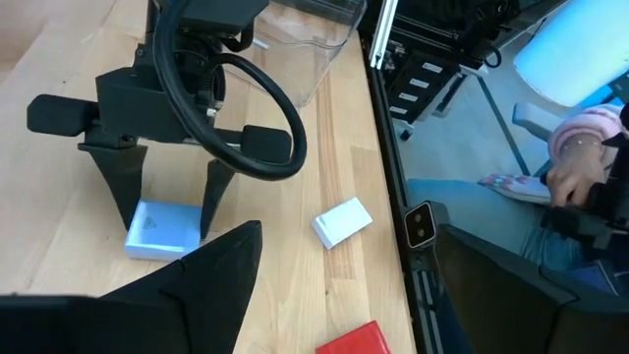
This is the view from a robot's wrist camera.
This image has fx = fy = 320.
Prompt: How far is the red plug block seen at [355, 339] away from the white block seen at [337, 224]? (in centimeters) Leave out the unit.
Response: 11.1

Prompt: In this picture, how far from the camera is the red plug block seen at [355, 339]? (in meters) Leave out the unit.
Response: 0.280

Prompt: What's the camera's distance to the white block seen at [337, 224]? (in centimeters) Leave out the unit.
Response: 33.7

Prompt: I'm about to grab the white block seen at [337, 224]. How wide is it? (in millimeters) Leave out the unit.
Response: 33

